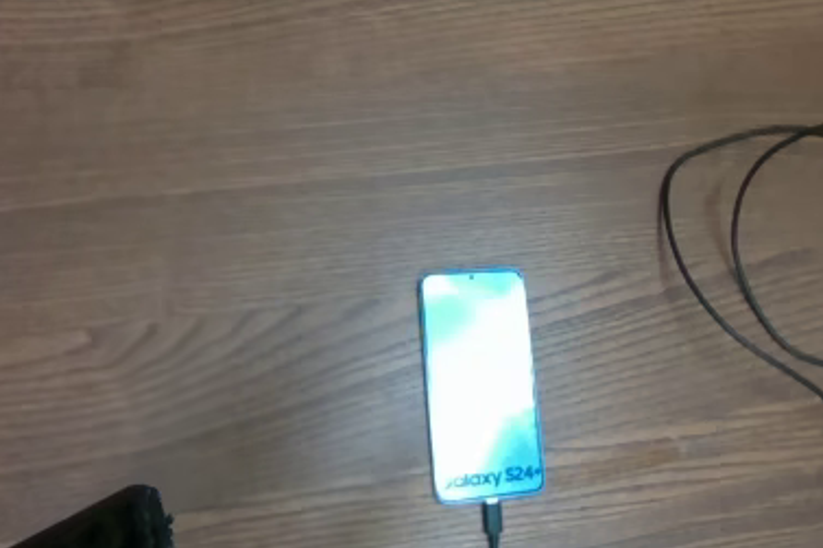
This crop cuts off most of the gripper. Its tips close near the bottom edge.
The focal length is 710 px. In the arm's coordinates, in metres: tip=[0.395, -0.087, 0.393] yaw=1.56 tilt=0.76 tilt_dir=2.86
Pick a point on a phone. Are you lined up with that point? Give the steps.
Phone: at (474, 306)
Going straight down, the gripper lands at: (362, 482)
Offset right in the image: about 0.071 m
Offset up in the image: about 0.121 m
Image right, in the arm's axes = (cos(yaw), sin(yaw)) = (cos(1.56), sin(1.56)) = (0.011, 1.000)
Image up, in the arm's axes = (-sin(yaw), cos(yaw)) = (-1.000, 0.011)
Move = offset right * image right + offset up * image up = 0.071 * (0.011, 1.000) + 0.121 * (-1.000, 0.011) = (-0.120, 0.072) m
New position = tip + move = (0.395, -0.087) + (-0.120, 0.072) = (0.275, -0.015) m
Length of the move = sqrt((-0.120)^2 + 0.072^2) = 0.140 m
Lined up (within 0.02 m)? 0.140 >= 0.02, so no
